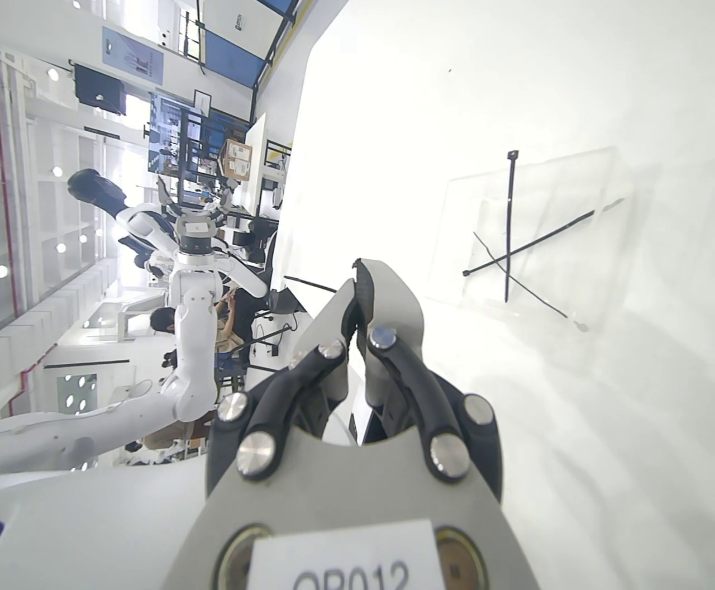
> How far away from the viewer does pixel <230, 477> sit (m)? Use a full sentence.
The camera sees pixel <230, 477> at a depth of 0.06 m.
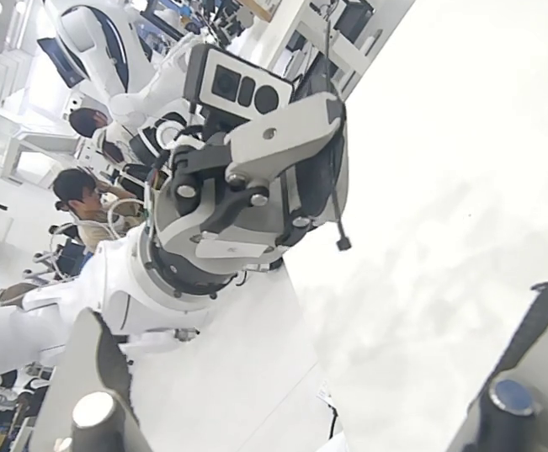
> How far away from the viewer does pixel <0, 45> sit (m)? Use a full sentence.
The camera sees pixel <0, 45> at a depth of 5.45 m.
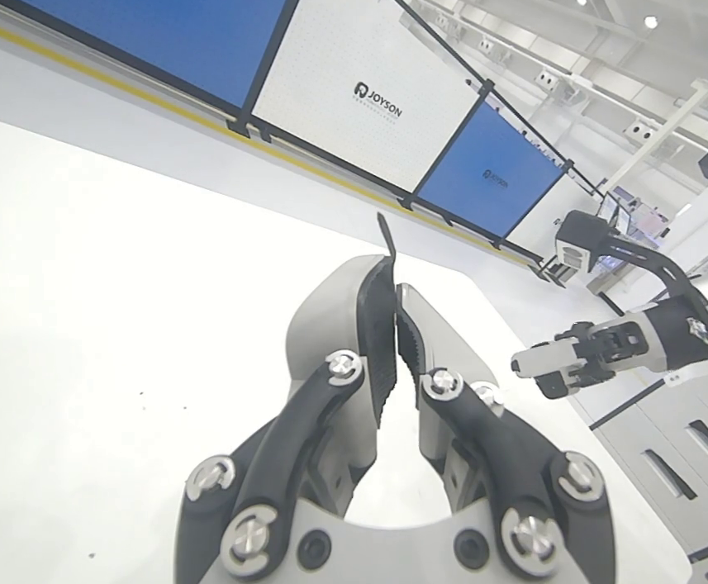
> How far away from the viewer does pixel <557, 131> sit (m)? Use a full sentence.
The camera sees pixel <557, 131> at a depth of 4.59 m.
